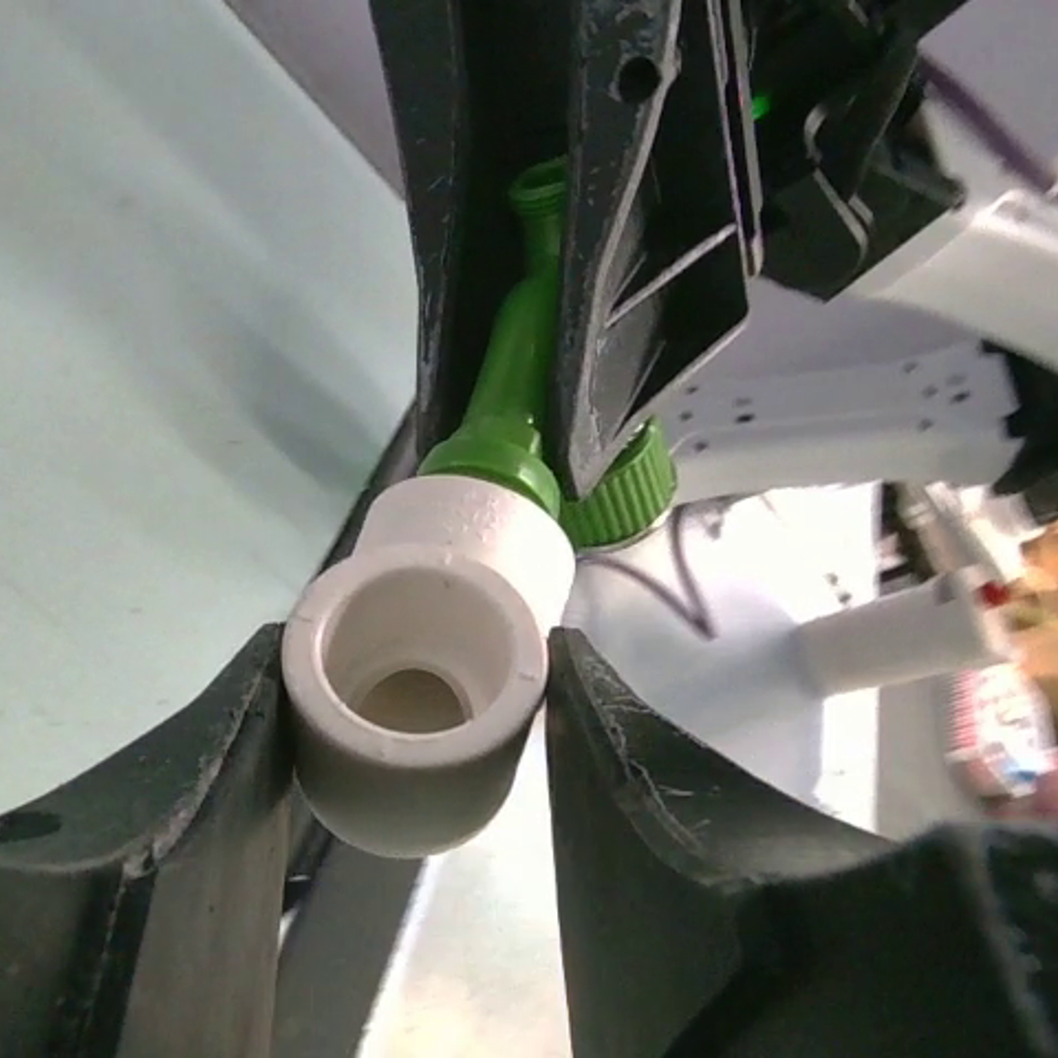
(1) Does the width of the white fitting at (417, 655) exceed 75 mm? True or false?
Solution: false
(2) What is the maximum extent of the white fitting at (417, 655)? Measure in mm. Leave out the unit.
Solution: 58
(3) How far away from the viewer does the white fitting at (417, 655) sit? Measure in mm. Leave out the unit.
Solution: 136
